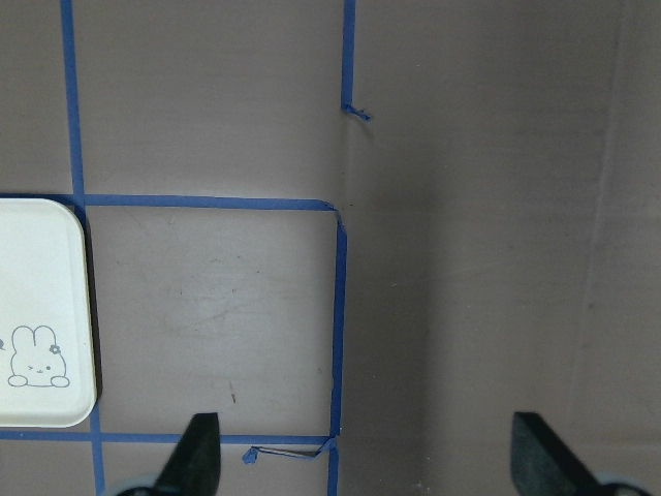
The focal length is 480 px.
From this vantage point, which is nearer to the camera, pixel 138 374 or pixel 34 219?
pixel 34 219

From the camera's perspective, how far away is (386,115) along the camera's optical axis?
16.72 inches

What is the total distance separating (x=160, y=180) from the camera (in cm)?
43.1

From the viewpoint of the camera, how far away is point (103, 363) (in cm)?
46.4

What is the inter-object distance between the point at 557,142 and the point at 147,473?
1.693ft

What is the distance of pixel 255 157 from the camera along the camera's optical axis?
429 millimetres

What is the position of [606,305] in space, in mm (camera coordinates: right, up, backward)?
(265, -57, -465)

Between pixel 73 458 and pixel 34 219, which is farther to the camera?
pixel 73 458

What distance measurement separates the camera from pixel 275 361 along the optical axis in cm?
46.8

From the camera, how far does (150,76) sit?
413 mm

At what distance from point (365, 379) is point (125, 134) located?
0.320 metres

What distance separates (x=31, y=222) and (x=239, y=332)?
0.214 meters

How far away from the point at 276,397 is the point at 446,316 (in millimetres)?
186

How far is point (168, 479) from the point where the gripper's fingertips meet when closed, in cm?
7.1

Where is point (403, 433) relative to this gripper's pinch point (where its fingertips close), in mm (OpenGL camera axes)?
(58, -131, -326)

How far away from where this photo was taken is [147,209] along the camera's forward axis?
0.436 m

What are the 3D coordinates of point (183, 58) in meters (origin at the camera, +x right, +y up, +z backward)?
(-0.131, 0.163, -0.411)

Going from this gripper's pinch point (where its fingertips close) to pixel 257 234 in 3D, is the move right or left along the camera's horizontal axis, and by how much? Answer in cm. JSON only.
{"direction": "left", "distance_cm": 8.3}

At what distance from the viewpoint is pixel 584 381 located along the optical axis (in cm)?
48.1

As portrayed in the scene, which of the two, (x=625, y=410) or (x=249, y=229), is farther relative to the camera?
(x=625, y=410)

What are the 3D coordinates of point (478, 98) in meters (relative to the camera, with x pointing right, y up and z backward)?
(0.128, 0.132, -0.424)

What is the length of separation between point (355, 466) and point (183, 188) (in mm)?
327

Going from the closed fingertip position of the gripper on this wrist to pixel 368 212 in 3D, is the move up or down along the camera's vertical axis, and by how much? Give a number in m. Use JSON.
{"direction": "up", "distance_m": 0.091}

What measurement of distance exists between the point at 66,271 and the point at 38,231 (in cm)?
4.3

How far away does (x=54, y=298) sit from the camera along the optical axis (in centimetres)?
44.9
